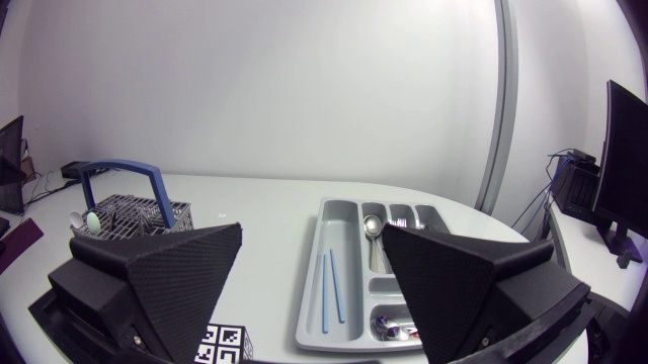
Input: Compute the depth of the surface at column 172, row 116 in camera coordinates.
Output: 28.7 in.
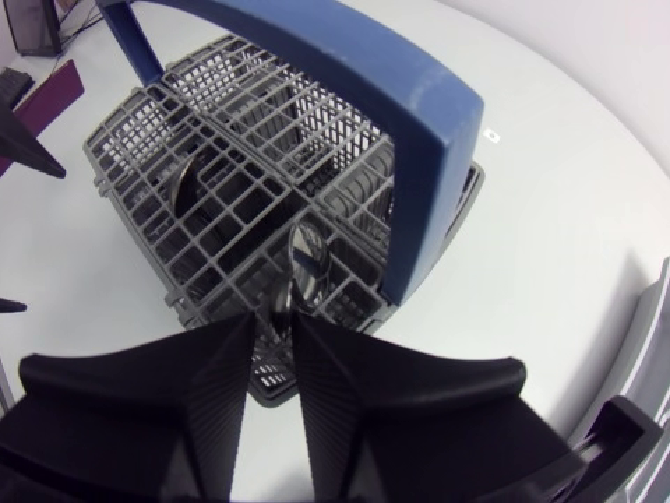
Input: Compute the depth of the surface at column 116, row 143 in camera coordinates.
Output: 6.3 in.
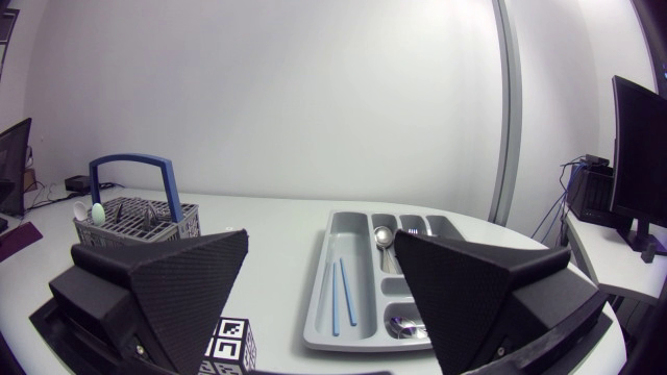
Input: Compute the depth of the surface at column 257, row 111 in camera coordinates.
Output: 29.7 in.
